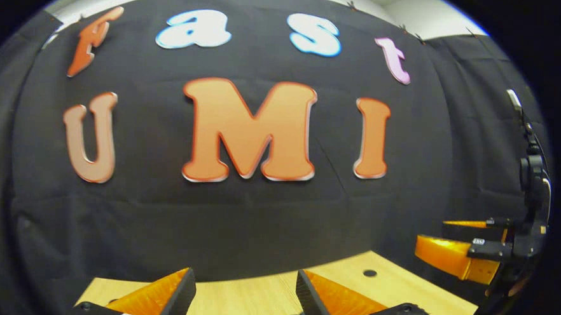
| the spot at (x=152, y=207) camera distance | 46 cm |
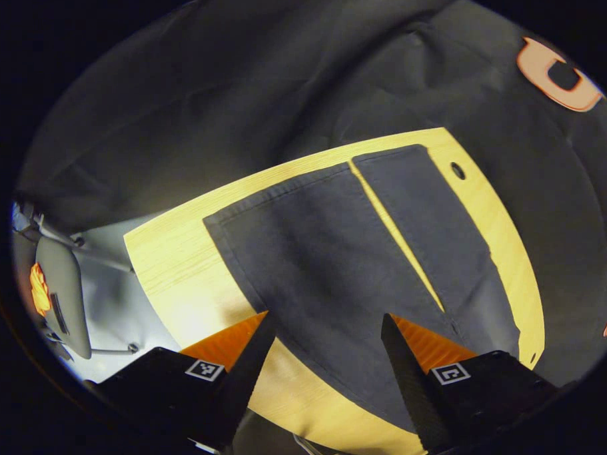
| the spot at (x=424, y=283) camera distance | 27 cm |
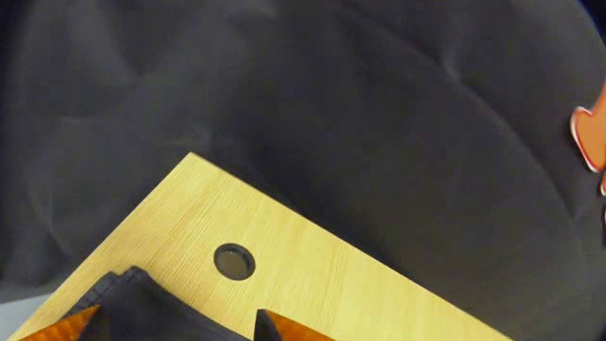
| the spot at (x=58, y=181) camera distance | 49 cm |
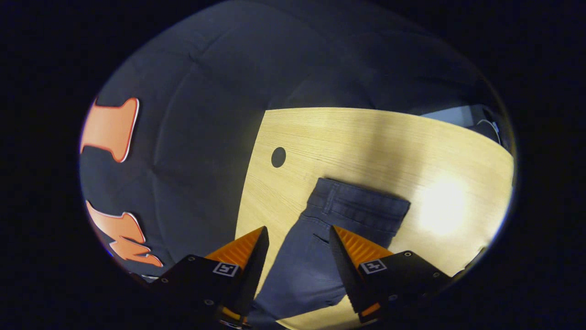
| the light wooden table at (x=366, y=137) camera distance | 23 cm |
